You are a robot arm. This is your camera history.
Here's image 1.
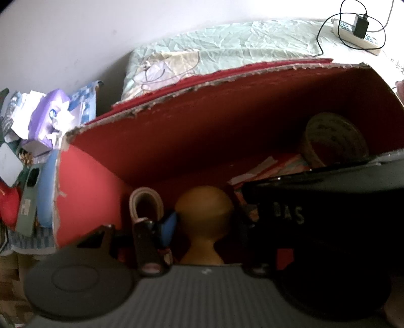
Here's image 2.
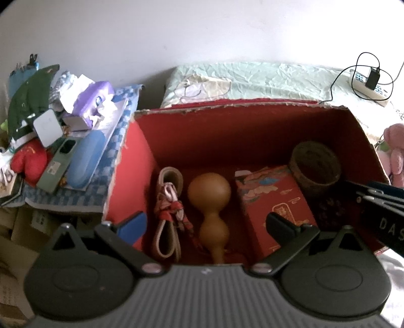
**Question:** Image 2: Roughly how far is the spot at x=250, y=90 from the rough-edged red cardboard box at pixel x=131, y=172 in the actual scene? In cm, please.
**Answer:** 35.3 cm

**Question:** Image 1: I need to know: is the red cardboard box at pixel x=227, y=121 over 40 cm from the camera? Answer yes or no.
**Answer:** no

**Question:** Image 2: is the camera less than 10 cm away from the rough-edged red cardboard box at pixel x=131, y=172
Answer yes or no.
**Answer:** no

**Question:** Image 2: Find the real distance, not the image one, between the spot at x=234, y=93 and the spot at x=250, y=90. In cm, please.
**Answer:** 4.1 cm

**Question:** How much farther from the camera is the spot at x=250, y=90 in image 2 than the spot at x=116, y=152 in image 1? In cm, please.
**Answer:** 27.5 cm

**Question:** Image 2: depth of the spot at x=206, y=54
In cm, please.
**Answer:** 53.3 cm

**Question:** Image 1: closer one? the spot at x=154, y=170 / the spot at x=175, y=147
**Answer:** the spot at x=175, y=147

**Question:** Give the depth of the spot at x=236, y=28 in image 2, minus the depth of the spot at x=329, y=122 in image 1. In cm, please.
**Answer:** 28.1 cm

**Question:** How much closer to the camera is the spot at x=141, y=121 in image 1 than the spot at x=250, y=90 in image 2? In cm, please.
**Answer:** 29.8 cm

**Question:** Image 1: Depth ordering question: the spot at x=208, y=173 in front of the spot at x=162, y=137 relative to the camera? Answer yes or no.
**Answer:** no

